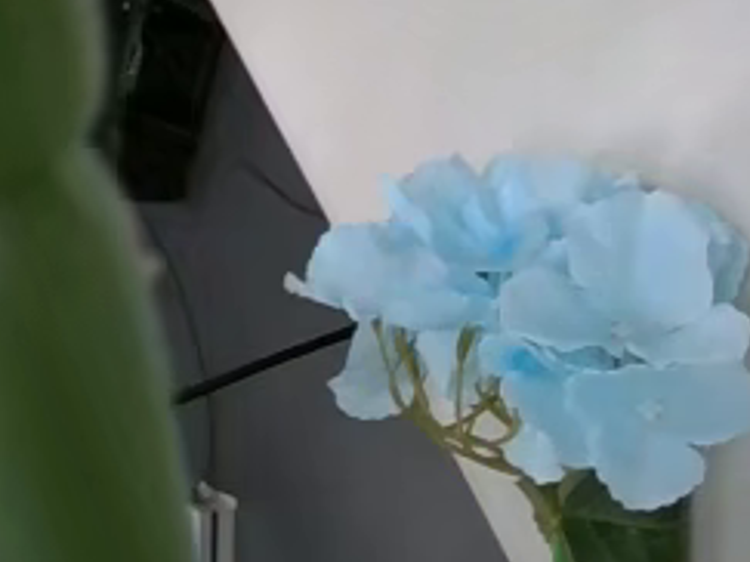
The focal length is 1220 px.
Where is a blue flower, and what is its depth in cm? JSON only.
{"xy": [643, 440], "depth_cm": 27.5}
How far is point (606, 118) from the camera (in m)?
0.377
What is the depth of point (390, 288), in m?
0.334
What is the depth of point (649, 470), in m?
0.273
